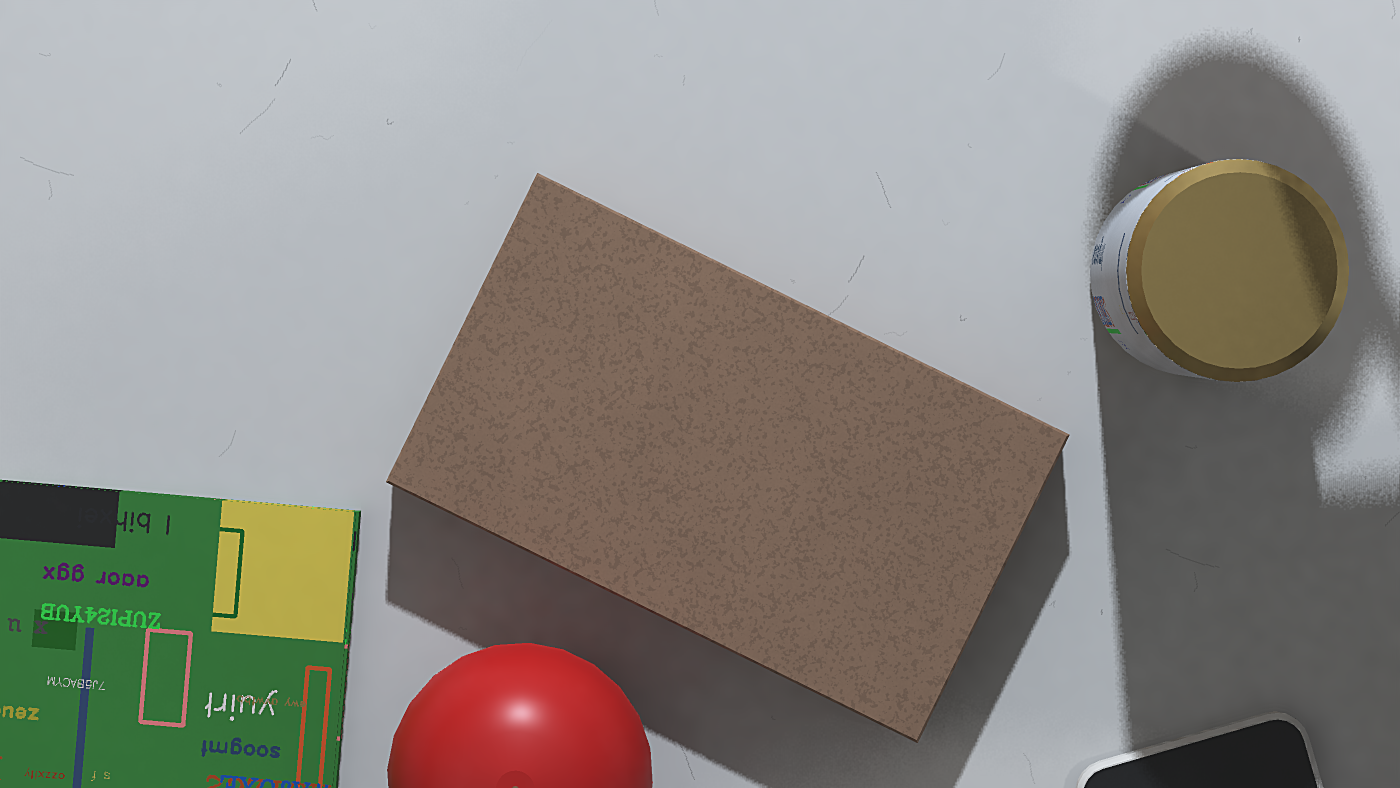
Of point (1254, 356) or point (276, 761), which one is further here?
point (276, 761)

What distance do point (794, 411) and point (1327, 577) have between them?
18.5 cm

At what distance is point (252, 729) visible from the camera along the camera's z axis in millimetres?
1354

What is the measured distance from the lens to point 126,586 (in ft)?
4.438

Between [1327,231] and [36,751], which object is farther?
[36,751]

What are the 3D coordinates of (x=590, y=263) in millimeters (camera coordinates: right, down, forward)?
(-35, -41, 1328)

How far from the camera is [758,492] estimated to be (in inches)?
52.33

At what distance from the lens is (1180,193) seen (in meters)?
1.238

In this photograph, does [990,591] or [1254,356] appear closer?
[1254,356]

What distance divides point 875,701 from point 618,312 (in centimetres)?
14.8

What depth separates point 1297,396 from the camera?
1.362m

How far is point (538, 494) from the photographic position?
132.9 cm

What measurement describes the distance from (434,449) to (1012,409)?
0.183 metres

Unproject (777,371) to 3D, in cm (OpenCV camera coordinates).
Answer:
(2.5, -0.7, 132.8)

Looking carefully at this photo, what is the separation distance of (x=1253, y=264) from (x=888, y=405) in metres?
0.143

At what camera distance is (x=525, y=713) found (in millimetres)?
1292

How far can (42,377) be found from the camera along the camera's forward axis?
1.361 metres
